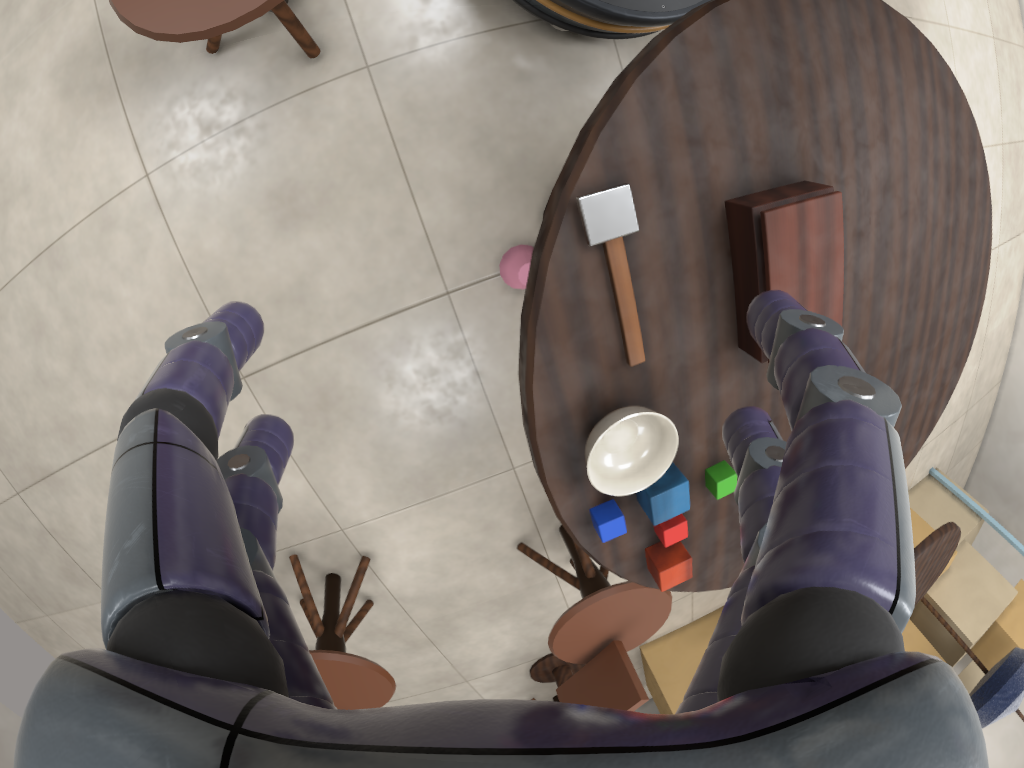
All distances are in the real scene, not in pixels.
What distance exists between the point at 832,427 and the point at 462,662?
90.53 inches

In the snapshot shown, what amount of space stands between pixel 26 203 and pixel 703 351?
5.272 ft

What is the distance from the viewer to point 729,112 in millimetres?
379

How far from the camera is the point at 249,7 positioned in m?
0.46

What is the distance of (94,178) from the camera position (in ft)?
2.66

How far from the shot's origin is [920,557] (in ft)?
3.61

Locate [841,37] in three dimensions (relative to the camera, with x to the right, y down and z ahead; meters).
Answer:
(0.372, -0.392, 0.354)

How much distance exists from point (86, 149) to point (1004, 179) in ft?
12.79

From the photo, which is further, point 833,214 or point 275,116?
point 275,116

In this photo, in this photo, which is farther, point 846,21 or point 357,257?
point 357,257

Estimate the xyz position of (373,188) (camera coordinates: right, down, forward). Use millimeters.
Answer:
(-324, -457, 1034)

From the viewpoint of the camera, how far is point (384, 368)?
4.088 ft

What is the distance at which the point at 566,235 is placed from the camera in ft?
1.33

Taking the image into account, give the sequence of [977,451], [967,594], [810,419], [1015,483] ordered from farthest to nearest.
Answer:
[977,451] → [1015,483] → [967,594] → [810,419]

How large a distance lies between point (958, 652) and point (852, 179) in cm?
299.2

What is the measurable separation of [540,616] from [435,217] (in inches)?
64.59

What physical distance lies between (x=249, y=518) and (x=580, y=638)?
1366mm

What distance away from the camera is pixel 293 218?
1.02m

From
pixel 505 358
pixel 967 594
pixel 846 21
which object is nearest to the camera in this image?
pixel 846 21

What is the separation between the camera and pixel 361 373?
123.7 cm

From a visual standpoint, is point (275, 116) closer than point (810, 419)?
No

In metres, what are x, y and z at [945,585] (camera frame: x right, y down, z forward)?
(2.534, 1.178, 1.831)

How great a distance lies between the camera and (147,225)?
2.999 ft
